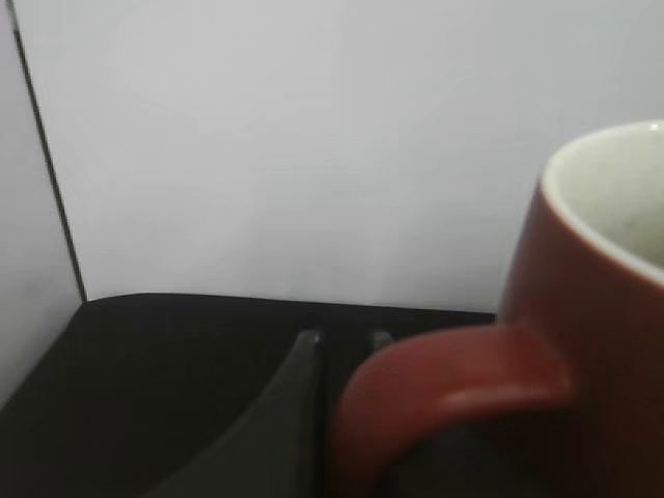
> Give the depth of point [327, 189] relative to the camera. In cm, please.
41.7 centimetres
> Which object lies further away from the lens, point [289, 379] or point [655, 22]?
point [655, 22]
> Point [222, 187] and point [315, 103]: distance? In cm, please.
10.6 centimetres
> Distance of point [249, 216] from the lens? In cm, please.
43.4 centimetres
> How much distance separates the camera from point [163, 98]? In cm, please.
38.1 centimetres
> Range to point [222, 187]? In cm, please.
42.0 centimetres
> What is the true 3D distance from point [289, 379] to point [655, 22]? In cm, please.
36.9 centimetres
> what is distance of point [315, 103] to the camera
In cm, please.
37.9 centimetres
